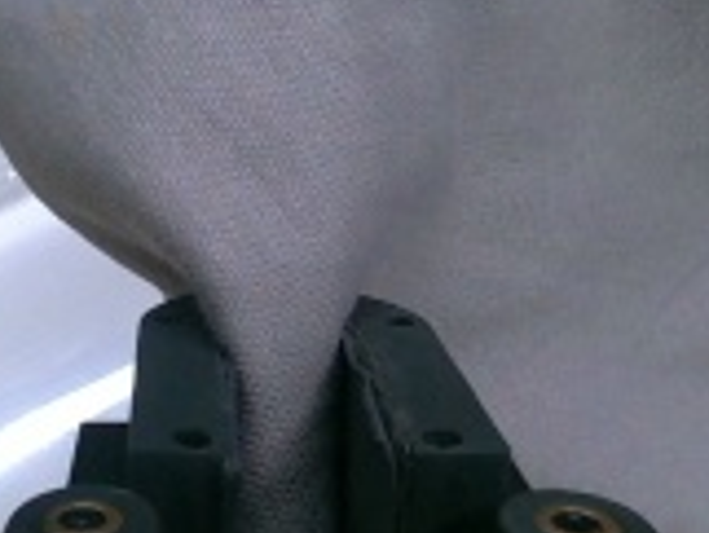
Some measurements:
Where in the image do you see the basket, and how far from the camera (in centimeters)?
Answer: I can't spot any basket.
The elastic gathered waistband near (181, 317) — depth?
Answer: I can't answer that: there isn't an elastic gathered waistband in the photo.
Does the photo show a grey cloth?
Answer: yep
